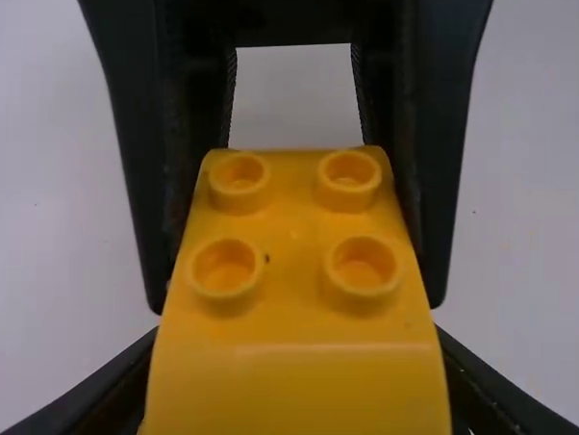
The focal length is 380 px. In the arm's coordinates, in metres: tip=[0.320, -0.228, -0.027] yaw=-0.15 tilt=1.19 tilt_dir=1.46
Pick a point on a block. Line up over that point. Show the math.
Block: pixel (288, 223)
Going straight down, the gripper lands at: (292, 344)
Gap right in the picture ≈ 0.003 m
Gap up in the picture ≈ 0.002 m
Picture right, in the arm's axes = (cos(yaw), sin(yaw)) = (cos(-0.15), sin(-0.15)) = (0.989, -0.149)
Picture up, in the arm's axes = (-sin(yaw), cos(yaw)) = (0.149, 0.989)
Move = gap right × picture right + gap up × picture up = 0.003 × (0.989, -0.149) + 0.002 × (0.149, 0.989) = (0.003, 0.002) m
New position = tip + move = (0.320, -0.228) + (0.003, 0.002) = (0.323, -0.226) m
Distance to move = √(0.003² + 0.002²) = 0.004 m
Already lined up (within 0.02 m)? 0.004 < 0.02, so yes
